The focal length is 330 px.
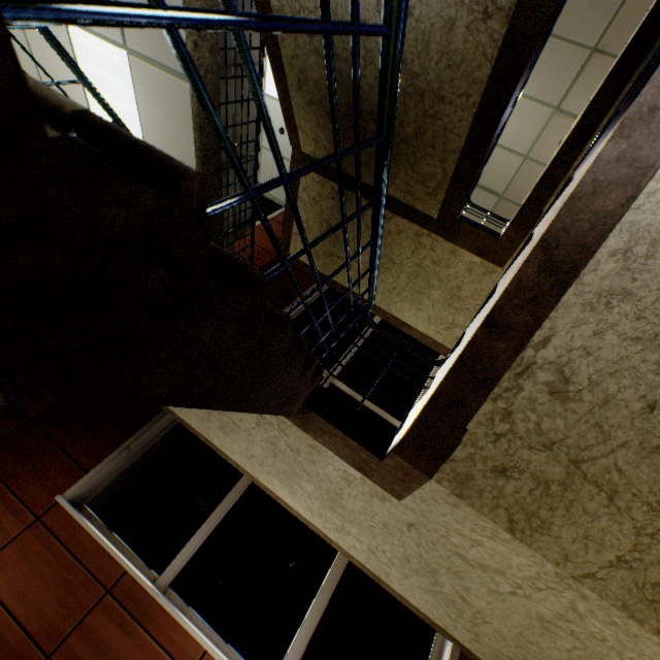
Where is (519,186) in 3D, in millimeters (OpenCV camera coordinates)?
(4704, -3576, 8203)

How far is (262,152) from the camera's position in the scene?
24.5ft

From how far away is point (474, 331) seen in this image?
1661mm

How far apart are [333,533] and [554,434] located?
8.21ft

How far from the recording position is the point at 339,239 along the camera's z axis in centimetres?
556

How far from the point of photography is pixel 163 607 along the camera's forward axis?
2.96 m

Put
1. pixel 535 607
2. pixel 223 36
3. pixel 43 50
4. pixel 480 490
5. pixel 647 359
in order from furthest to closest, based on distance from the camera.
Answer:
pixel 43 50
pixel 223 36
pixel 535 607
pixel 480 490
pixel 647 359

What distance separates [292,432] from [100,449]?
8.69ft

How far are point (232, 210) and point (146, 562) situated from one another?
4528mm

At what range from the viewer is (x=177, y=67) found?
325 cm

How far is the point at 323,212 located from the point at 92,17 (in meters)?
5.33

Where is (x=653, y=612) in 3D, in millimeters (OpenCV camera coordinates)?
(1517, 1324, 1549)

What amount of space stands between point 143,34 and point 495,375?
4.42 m

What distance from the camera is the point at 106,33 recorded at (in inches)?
137

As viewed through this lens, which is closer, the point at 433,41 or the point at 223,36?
the point at 433,41

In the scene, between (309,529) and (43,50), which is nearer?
(309,529)

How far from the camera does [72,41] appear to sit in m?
3.82

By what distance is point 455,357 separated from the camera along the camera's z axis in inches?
69.1

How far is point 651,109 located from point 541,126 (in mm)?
7822

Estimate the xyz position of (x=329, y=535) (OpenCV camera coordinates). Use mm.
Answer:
(-5, 2120, 3400)

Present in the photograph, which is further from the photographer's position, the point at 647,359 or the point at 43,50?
the point at 43,50

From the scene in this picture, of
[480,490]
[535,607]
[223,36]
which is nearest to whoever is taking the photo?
[480,490]

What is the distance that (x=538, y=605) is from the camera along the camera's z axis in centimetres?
197
